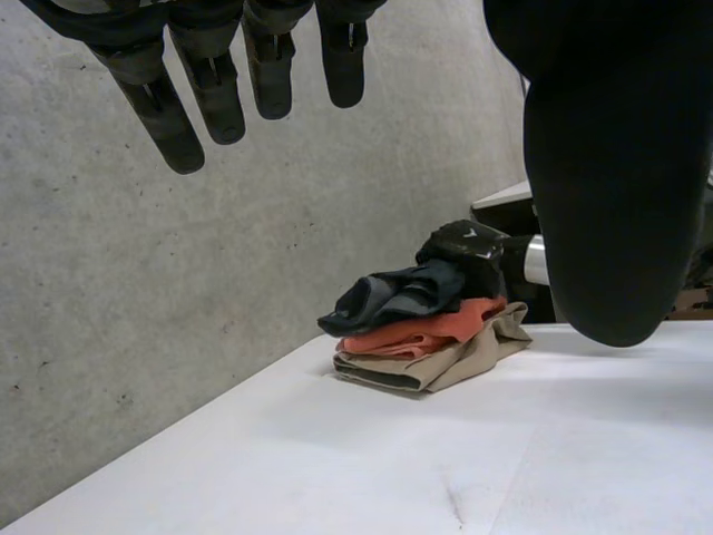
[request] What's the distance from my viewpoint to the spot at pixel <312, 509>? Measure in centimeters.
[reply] 40.3 centimeters.
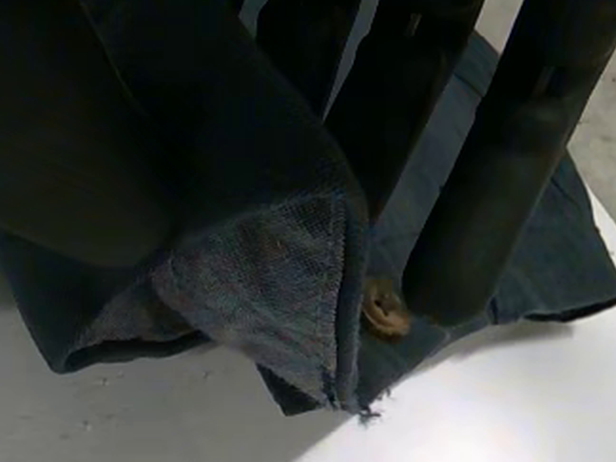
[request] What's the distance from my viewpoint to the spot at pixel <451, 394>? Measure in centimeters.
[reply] 27.2 centimeters.
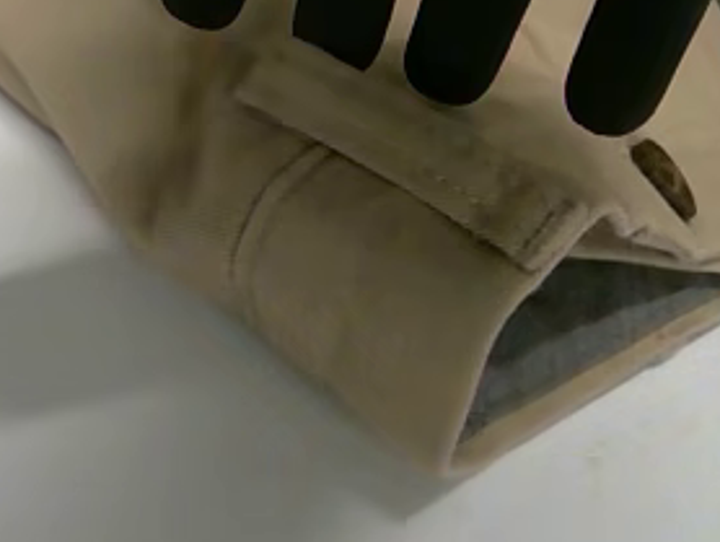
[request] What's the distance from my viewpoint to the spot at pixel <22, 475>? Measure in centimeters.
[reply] 15.0 centimeters.
